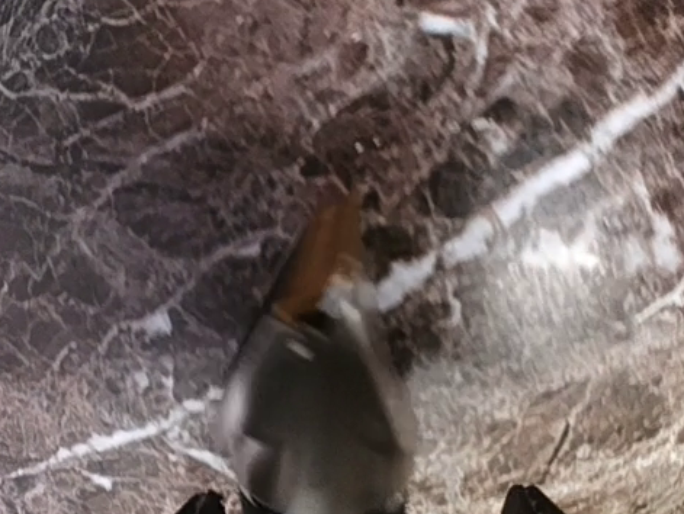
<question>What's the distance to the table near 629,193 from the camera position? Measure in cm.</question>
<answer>9.9</answer>
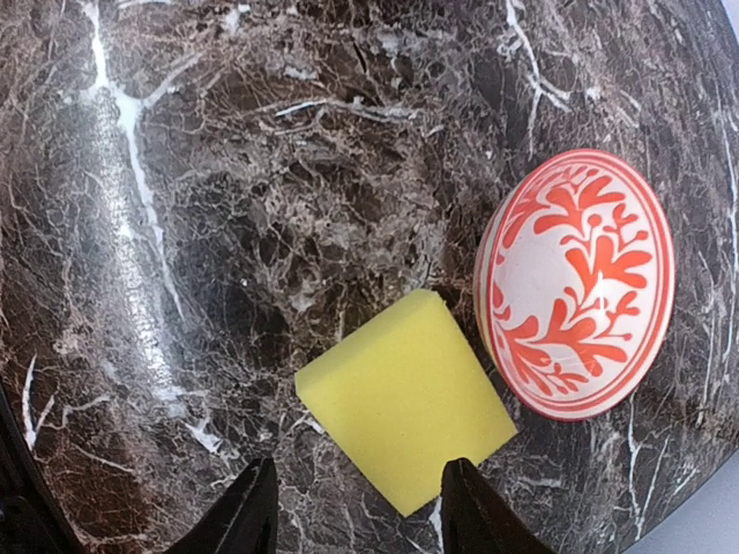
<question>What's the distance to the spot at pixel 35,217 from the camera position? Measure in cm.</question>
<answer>14.7</answer>
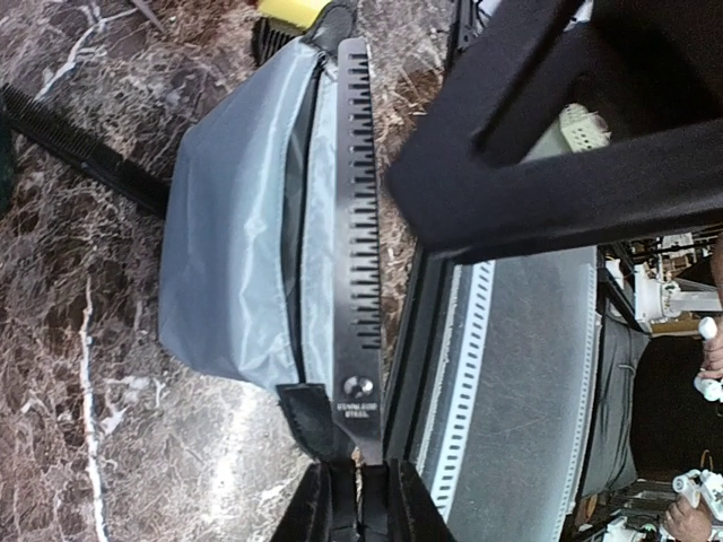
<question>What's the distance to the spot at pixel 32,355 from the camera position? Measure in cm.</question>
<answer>16.7</answer>
